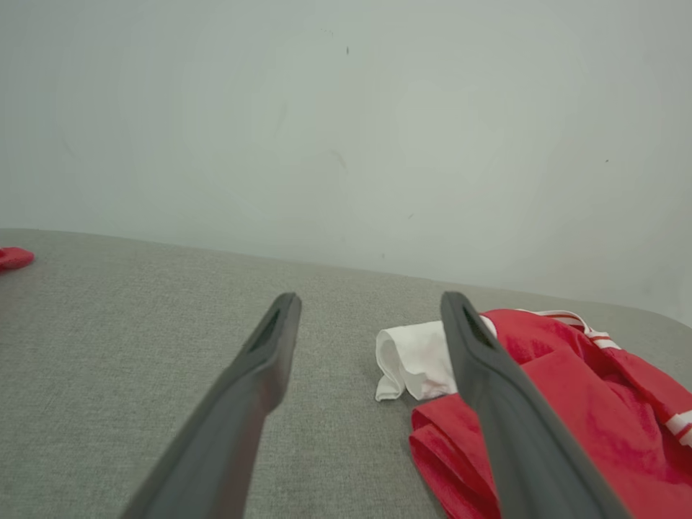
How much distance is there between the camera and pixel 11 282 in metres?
0.27

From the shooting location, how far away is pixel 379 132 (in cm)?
59.1

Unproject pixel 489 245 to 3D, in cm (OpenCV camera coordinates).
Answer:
(30.1, -3.0, 73.8)

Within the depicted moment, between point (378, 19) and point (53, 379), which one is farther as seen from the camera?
point (378, 19)

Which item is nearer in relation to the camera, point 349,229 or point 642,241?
point 349,229

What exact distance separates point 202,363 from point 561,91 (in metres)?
0.70

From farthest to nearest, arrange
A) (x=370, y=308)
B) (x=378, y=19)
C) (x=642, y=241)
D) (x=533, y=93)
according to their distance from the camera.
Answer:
(x=642, y=241)
(x=533, y=93)
(x=378, y=19)
(x=370, y=308)

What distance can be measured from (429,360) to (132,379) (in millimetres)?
182

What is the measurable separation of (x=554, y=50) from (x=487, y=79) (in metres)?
0.12

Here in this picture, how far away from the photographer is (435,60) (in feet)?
1.80

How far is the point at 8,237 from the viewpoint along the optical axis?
1.136 ft

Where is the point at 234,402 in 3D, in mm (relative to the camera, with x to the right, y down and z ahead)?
(-21, 27, 68)

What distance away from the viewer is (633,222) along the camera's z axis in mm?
762

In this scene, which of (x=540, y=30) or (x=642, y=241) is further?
(x=642, y=241)

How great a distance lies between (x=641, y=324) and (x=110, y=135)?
2.740 feet

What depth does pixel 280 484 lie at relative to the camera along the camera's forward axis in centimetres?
18.0

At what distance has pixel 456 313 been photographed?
90 millimetres

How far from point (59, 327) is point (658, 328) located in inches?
27.63

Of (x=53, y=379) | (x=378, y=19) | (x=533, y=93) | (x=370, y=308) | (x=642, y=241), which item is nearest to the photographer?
(x=53, y=379)

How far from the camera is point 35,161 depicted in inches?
21.32

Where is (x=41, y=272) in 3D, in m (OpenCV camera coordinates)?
(-0.249, 0.010, 0.293)

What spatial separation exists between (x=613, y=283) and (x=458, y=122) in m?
0.61

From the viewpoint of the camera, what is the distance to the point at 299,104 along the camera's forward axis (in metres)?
0.55
